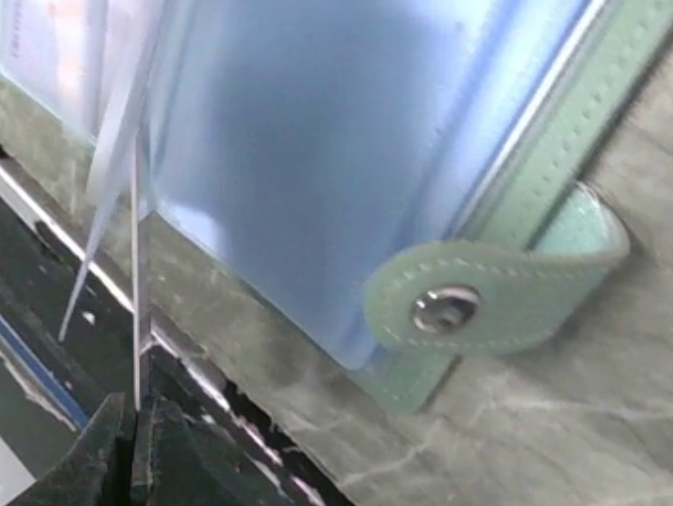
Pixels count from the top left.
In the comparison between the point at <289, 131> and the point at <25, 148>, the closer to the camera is the point at <289, 131>.
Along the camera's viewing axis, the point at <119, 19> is 187 millimetres out.
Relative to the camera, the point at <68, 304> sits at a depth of 249 millimetres.
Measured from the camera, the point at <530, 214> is 149 millimetres away.
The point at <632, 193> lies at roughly 141 millimetres from the camera.
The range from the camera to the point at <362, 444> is 195 millimetres.
